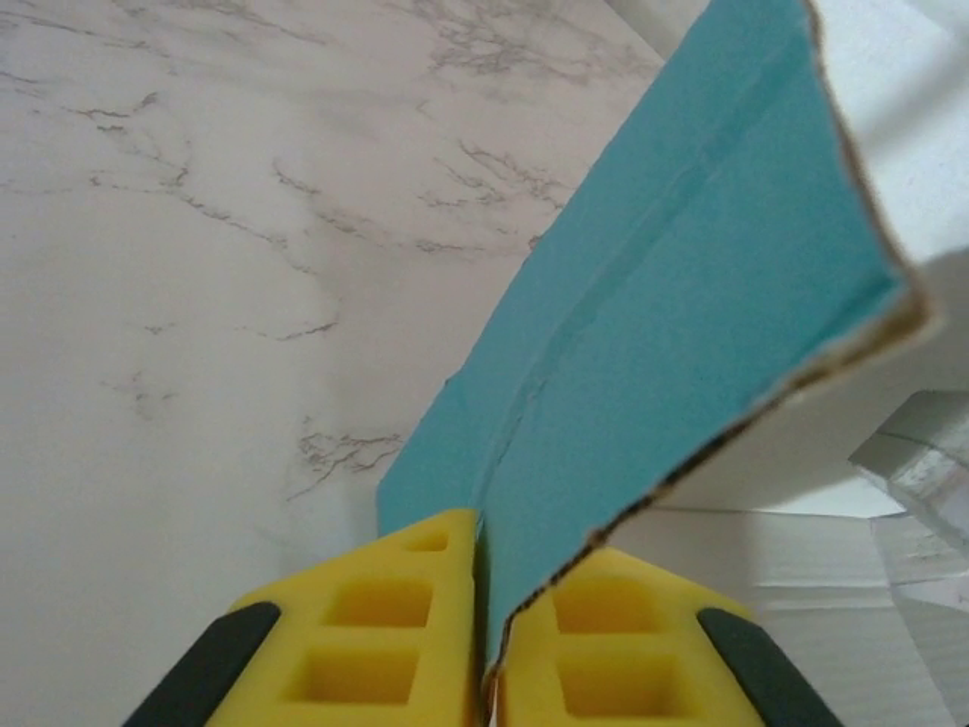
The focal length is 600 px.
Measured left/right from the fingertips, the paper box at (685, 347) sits 0.7 inches right.
